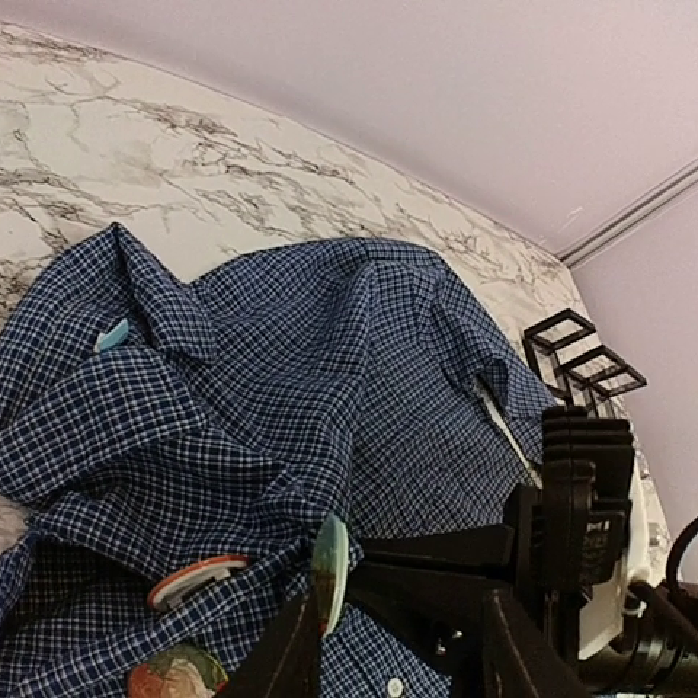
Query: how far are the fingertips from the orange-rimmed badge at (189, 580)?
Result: I estimate 10.5 cm.
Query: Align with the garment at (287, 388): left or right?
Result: left
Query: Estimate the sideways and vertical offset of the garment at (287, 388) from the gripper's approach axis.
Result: You'd move 6.7 cm left and 4.9 cm down.
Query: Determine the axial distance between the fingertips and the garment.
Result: About 19.1 cm.
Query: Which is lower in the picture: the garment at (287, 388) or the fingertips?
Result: In the picture, the fingertips appear lower than the garment at (287, 388).
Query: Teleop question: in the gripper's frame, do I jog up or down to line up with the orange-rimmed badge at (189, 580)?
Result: It's down in the gripper's frame.
